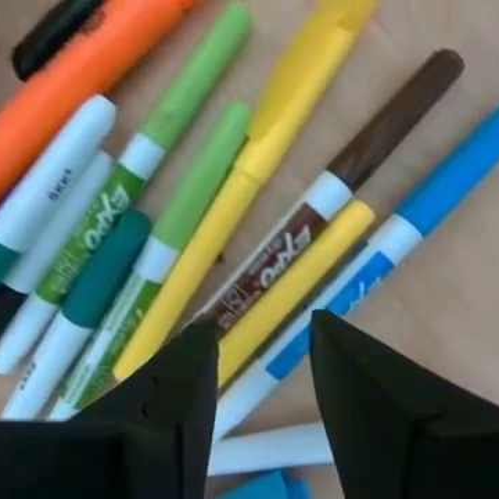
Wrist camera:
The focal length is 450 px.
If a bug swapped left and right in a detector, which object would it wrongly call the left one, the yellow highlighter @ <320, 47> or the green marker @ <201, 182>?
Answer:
The yellow highlighter
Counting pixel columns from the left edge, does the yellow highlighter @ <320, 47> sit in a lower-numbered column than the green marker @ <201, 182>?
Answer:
No
